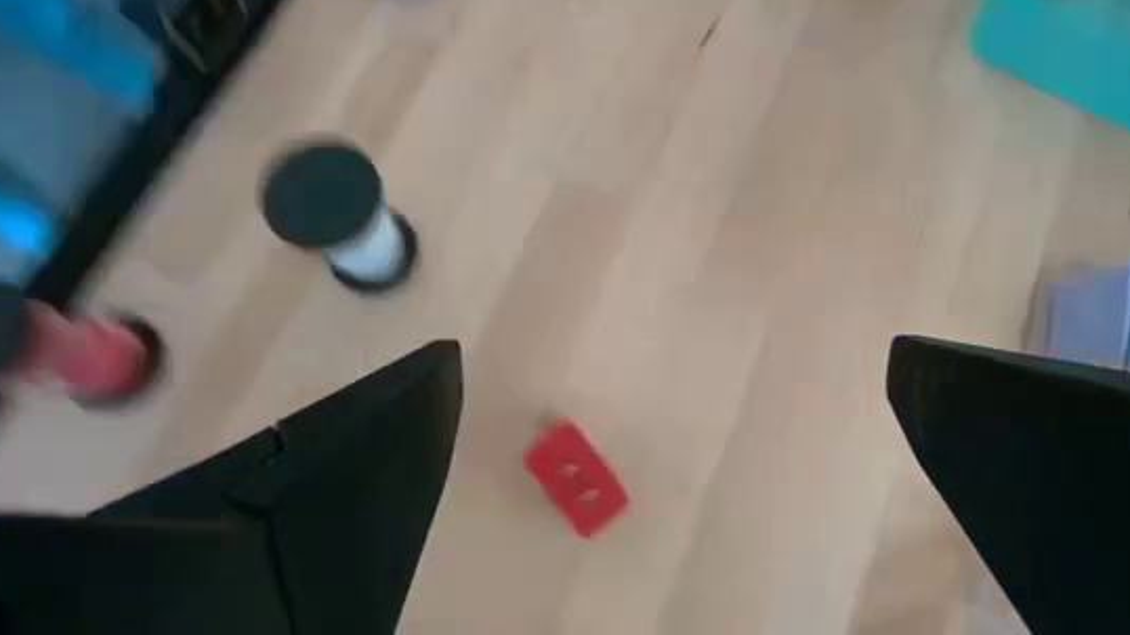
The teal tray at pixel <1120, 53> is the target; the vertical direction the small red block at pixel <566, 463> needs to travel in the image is up.
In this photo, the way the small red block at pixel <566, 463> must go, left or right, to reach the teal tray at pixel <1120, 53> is right.
